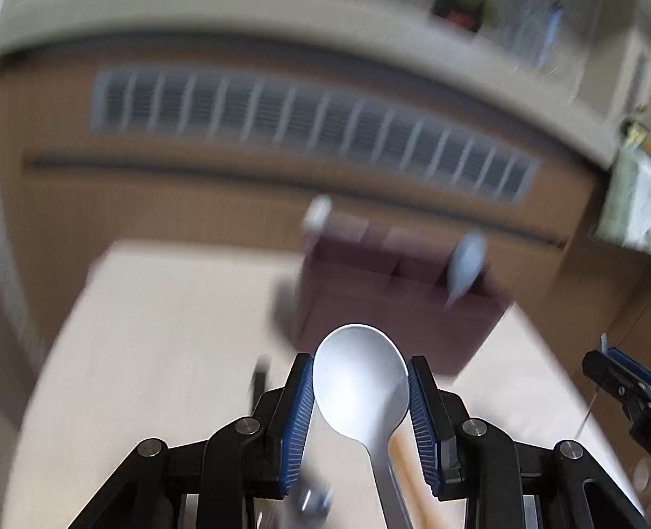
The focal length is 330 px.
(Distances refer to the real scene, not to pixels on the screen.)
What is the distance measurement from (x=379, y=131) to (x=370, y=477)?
34.4 centimetres

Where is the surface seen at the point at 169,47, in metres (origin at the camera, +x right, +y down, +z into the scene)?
(-0.174, -0.232, 0.269)

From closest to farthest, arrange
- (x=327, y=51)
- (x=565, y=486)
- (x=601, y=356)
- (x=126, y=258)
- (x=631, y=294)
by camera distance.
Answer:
(x=565, y=486) → (x=601, y=356) → (x=327, y=51) → (x=126, y=258) → (x=631, y=294)

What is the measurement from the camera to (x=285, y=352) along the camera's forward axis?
0.303 metres

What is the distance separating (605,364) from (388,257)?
0.702 feet

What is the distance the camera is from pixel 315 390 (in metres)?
0.115

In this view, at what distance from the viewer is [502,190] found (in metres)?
0.407

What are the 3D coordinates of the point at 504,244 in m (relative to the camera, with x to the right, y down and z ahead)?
(0.276, -0.033, 0.458)

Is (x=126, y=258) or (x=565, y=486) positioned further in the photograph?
(x=126, y=258)

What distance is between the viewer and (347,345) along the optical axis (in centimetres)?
12.5

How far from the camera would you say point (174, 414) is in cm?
22.1

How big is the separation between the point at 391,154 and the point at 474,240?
0.141 m

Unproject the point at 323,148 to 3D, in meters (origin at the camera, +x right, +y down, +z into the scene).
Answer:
(-0.004, -0.131, 0.357)

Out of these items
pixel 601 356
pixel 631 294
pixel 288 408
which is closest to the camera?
pixel 288 408

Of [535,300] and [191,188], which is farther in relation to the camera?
[535,300]

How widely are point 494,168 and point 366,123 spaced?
7.33 inches

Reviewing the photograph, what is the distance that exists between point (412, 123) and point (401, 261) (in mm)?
166

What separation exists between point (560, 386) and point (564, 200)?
0.967 ft

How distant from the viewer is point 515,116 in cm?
34.8

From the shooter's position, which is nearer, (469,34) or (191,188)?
(191,188)

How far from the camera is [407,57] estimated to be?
0.935ft

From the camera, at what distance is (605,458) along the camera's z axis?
22.7cm

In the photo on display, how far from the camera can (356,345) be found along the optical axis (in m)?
0.125
